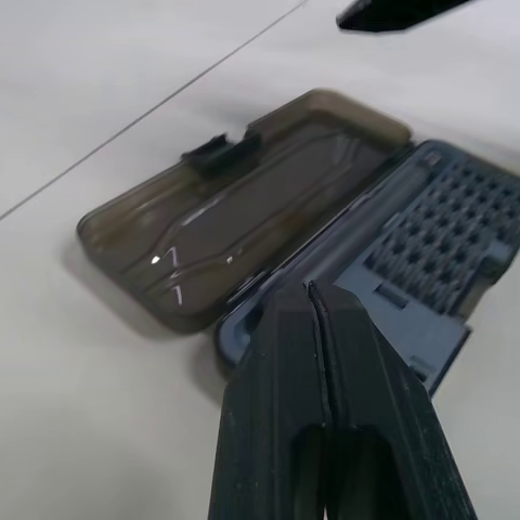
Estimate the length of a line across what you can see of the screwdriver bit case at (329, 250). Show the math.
Physical size ~ 16.1 cm
Edge pixels: (162, 173), (468, 314)
Size in pixels = sqrt((468 - 162)**2 + (314 - 173)**2) = 337 px
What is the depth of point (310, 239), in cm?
19.7
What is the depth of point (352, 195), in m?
0.234
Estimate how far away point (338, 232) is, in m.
0.198
